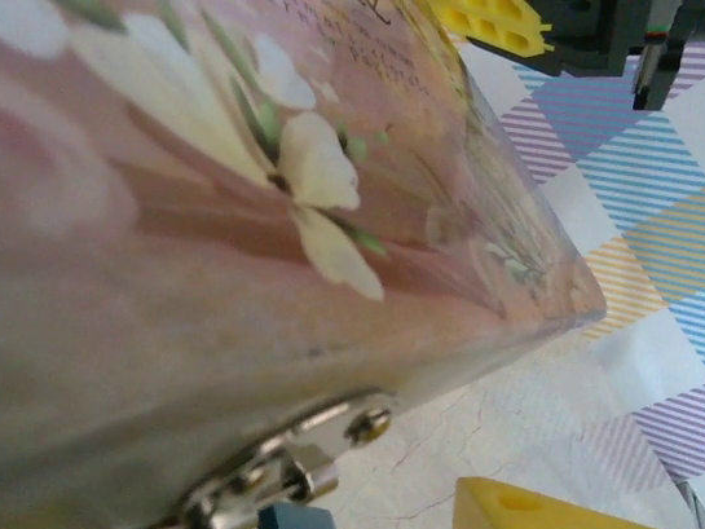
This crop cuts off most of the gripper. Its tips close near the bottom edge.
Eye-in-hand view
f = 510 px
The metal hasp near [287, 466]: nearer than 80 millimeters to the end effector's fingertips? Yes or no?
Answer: Yes
